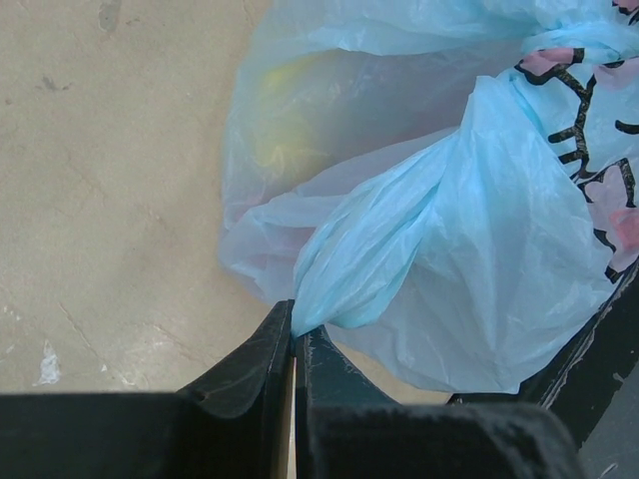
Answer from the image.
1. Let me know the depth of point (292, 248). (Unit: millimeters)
269 millimeters.
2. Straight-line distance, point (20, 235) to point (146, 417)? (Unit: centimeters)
31.3 centimeters.
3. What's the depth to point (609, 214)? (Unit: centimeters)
13.5 centimeters.
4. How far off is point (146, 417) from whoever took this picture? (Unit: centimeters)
3.2 centimeters.
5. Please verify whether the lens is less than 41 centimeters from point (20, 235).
Yep.
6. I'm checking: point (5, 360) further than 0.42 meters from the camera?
Nope.
